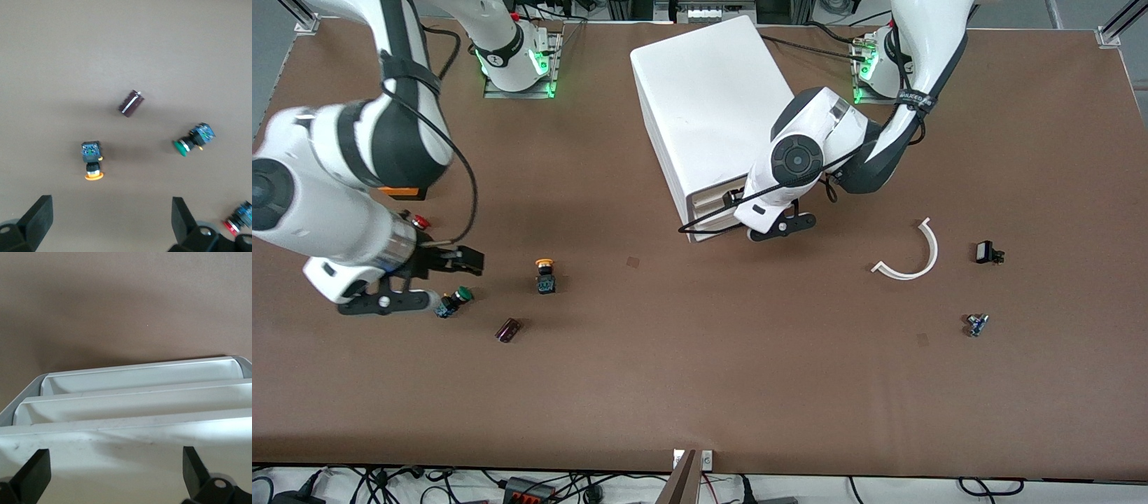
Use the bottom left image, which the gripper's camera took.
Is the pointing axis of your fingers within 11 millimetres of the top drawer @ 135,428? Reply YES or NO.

NO

